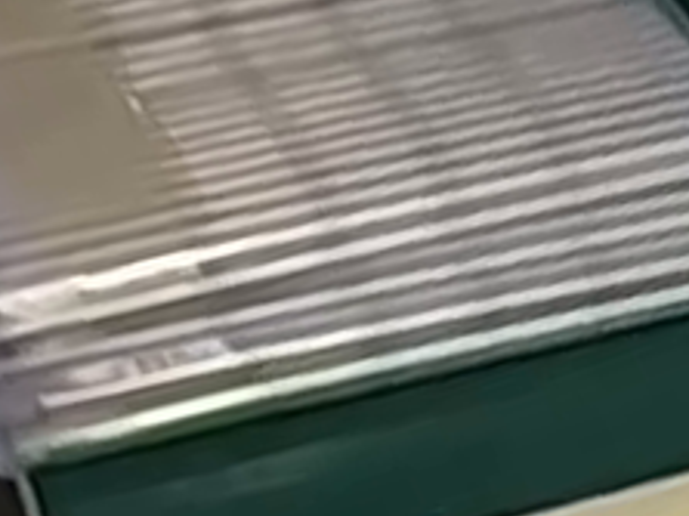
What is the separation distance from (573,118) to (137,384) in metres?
0.157

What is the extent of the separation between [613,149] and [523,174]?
0.028 metres

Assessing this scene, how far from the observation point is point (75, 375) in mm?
656

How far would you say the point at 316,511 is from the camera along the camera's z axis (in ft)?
2.276

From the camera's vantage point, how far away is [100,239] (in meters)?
0.639

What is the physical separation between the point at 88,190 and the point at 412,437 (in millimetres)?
119

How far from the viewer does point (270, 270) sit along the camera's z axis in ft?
2.163

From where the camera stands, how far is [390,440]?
688 mm

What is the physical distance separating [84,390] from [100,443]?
1.9cm

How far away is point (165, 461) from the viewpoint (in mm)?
676

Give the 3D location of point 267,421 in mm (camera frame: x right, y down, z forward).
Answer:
(-22, 47, 677)

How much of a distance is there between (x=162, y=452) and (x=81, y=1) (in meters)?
0.149

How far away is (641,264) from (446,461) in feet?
0.272

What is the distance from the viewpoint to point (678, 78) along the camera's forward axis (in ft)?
2.318

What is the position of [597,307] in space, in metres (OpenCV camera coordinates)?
(0.076, 0.015, 0.695)

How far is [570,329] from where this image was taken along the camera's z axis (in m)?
0.695

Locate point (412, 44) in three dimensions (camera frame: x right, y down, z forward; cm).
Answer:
(2.1, -6.7, 73.3)

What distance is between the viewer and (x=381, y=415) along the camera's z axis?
684 millimetres
